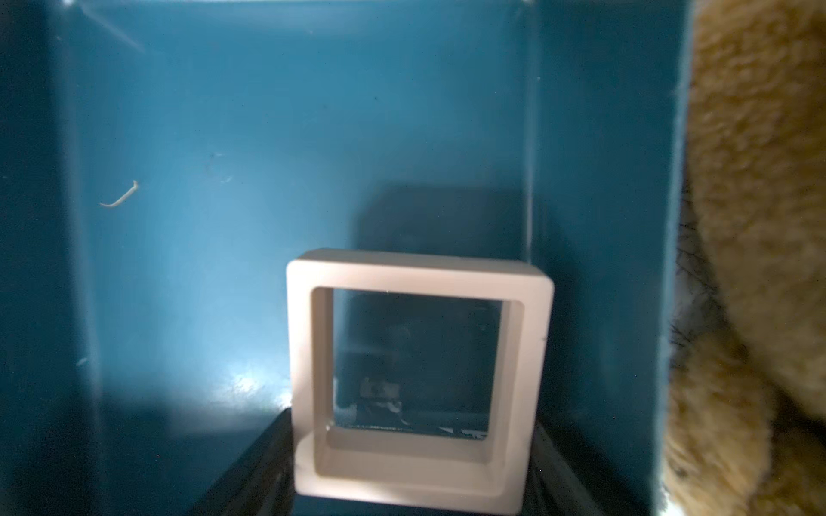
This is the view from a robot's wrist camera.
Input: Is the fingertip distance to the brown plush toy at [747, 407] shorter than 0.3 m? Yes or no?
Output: yes
